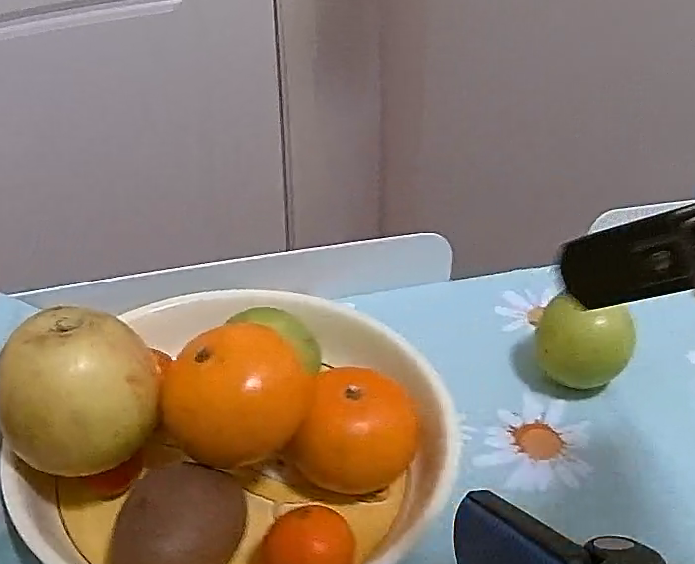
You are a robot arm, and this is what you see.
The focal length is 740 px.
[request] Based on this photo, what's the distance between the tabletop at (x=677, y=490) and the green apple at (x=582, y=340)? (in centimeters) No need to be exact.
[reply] 9 cm.
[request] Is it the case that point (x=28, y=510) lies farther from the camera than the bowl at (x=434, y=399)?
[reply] No.
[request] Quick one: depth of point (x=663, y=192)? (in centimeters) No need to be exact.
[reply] 65 cm.
